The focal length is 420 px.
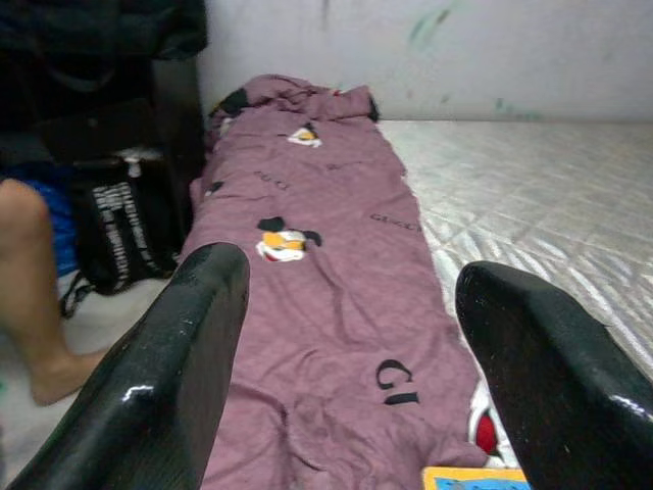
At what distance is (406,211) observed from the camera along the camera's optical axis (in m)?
0.827

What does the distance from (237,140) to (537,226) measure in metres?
0.737

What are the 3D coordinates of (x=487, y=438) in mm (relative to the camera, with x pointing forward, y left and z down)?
(424, -162, 199)

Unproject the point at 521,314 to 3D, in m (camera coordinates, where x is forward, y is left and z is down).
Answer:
(0.074, -0.035, 0.013)

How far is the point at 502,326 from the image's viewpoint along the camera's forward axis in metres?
0.082

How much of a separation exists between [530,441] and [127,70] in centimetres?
104.4

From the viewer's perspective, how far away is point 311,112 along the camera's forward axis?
1.222 m

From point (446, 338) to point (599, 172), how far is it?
0.825 m

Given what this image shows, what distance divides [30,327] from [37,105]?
484 mm

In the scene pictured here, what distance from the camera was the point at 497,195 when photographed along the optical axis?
930 millimetres

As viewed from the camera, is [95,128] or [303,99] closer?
[95,128]

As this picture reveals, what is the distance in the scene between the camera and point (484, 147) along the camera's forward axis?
1.178m

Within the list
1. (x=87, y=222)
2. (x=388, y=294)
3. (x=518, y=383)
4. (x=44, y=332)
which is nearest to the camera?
(x=518, y=383)

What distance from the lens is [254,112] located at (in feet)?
3.922

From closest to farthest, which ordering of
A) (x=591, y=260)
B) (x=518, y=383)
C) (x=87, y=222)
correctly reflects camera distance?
(x=518, y=383)
(x=591, y=260)
(x=87, y=222)

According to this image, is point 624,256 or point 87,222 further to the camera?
point 87,222

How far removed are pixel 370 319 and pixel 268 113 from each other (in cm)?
81.8

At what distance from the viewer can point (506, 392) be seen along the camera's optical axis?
0.265 feet

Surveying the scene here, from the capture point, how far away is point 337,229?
0.754m

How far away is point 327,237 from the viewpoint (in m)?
0.732

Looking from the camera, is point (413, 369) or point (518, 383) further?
point (413, 369)

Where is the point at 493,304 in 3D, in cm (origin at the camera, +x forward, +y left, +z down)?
(8.7, -3.4, 1.3)

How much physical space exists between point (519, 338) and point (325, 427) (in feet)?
1.139
